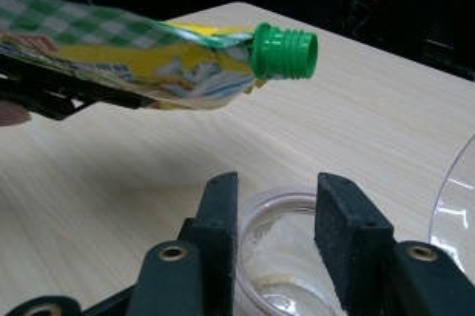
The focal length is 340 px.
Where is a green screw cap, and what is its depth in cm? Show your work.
Pixel: (286, 51)
Edges: (252, 51), (316, 51)
Size in pixels = 316 - 252 = 64 px
Real size ≈ 2.3 cm
Distance from the camera = focal length * real size / size in pixels = 340 * 2.3 / 64 = 12.2 cm
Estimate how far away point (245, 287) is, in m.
0.133
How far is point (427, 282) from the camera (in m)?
0.060
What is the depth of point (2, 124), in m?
0.188
